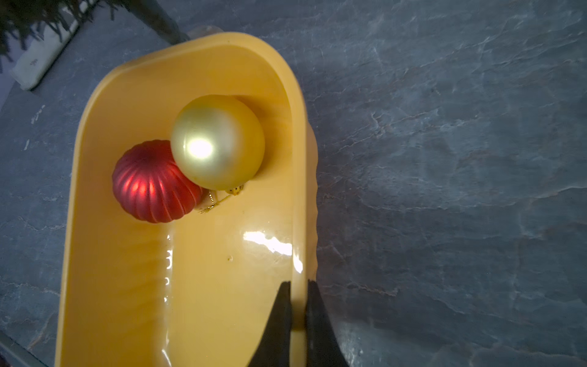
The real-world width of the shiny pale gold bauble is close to 0.058 m.
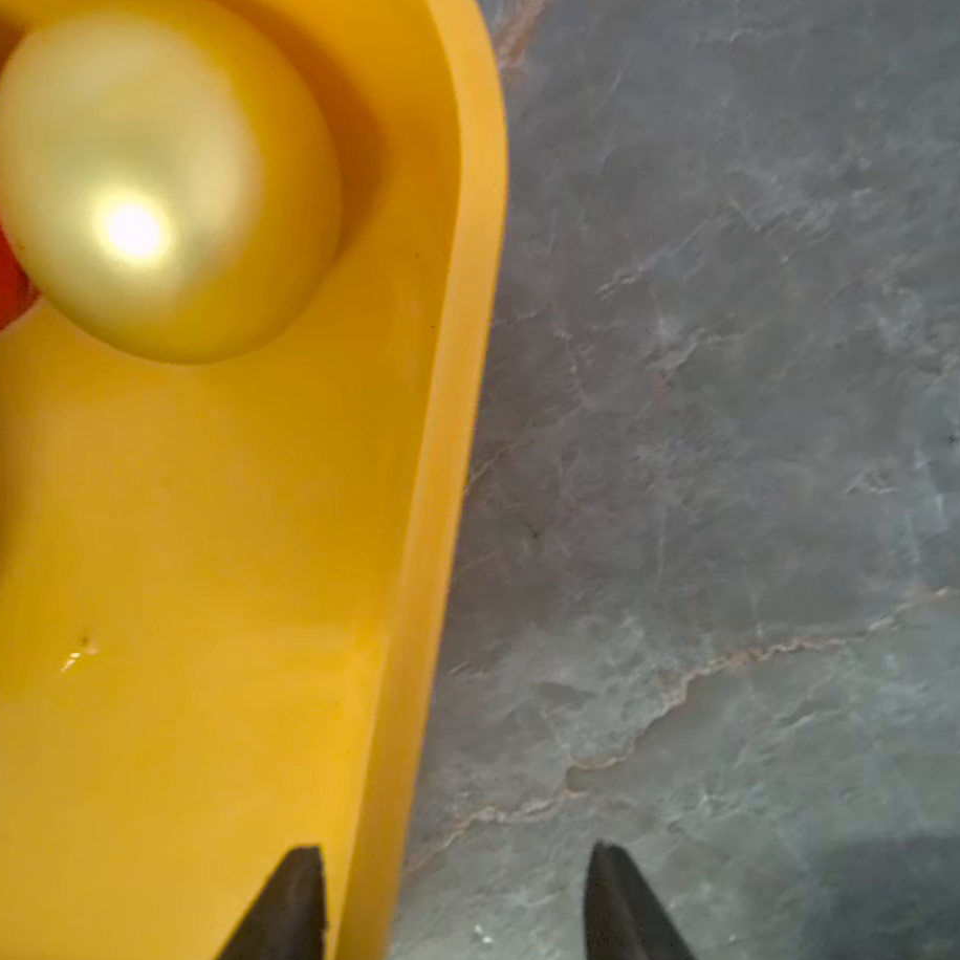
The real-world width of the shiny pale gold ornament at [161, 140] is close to 0.051 m.
